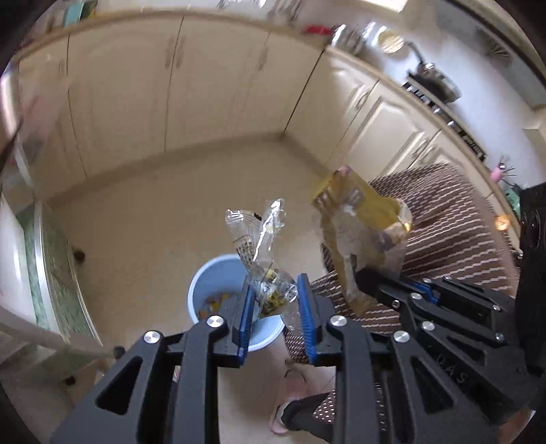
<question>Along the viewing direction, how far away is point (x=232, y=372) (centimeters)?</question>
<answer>The camera is 55.7 centimeters from point (x=232, y=372).</answer>
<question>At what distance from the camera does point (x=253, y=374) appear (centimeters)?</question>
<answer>The depth is 57.5 centimeters.</answer>
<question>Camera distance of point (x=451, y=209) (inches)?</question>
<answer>Roughly 8.6 inches from the viewpoint.</answer>
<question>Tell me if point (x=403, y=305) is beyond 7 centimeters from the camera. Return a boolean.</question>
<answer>true</answer>
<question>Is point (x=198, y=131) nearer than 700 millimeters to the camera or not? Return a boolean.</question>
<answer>false</answer>
